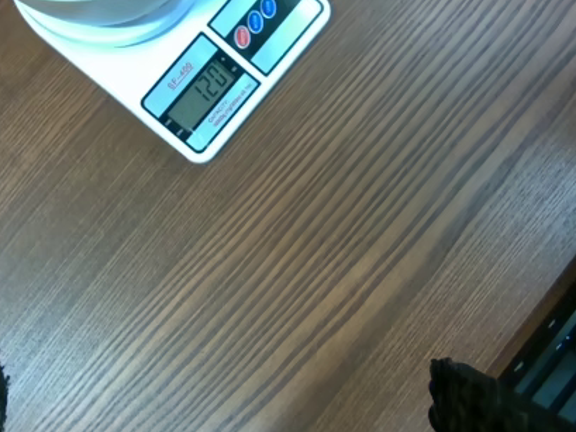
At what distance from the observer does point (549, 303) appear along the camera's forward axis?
0.359 metres

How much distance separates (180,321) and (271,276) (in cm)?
7.2

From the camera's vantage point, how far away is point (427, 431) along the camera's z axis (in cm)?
34.0

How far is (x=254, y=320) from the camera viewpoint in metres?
0.327

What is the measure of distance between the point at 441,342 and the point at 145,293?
8.52 inches

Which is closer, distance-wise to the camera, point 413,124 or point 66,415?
point 66,415

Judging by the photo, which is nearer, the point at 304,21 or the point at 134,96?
the point at 134,96

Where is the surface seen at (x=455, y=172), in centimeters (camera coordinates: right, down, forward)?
(12.2, -3.2, 35.5)

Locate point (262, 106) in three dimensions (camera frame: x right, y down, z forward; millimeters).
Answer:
(-19, -81, 337)

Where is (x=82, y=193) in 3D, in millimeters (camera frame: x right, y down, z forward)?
(-149, -16, 315)

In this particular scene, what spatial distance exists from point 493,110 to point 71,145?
1.031 feet

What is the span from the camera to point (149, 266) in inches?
12.55

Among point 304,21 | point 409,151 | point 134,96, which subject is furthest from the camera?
point 409,151

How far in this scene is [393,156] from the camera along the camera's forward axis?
1.146 ft

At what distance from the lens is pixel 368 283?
0.341 meters

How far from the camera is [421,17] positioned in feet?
1.180

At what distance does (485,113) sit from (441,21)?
7.7cm

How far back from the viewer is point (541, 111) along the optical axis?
0.368m

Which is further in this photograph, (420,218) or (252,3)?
(420,218)

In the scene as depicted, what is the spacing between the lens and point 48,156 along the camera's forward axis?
0.313 m

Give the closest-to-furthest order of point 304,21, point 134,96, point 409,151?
point 134,96, point 304,21, point 409,151

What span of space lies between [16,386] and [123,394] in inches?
3.01

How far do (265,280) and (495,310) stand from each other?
0.169 m
